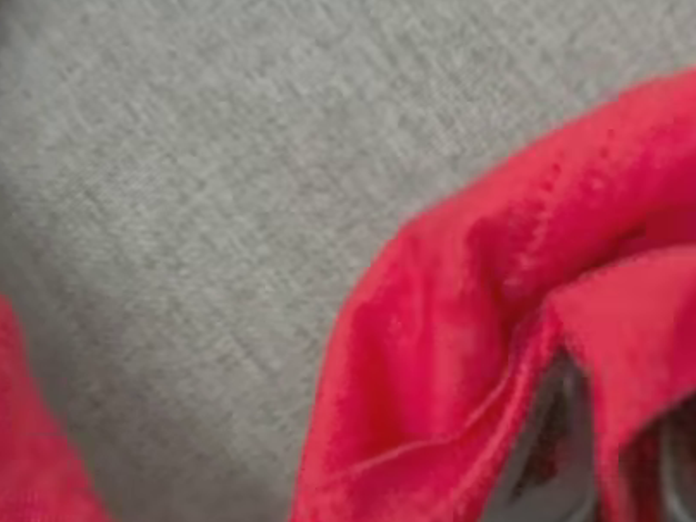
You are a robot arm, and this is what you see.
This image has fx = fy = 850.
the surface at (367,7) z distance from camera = 0.12 m.
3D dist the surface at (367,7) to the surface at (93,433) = 0.07 m.
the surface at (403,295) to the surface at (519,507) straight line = 0.03 m.
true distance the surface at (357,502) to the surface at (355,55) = 0.06 m.
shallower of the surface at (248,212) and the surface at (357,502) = The surface at (357,502).
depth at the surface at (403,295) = 0.10 m.
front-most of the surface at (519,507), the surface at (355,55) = The surface at (519,507).
